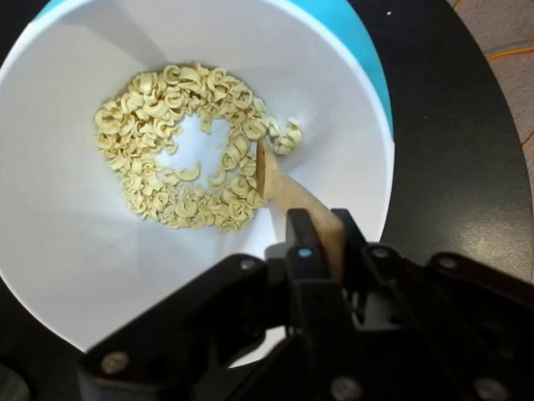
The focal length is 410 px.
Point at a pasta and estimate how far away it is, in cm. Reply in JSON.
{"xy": [152, 112], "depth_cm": 39.0}
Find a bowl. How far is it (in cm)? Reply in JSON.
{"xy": [50, 184], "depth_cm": 34.9}
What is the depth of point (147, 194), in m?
0.428
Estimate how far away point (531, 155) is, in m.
1.221
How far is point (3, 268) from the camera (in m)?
0.304
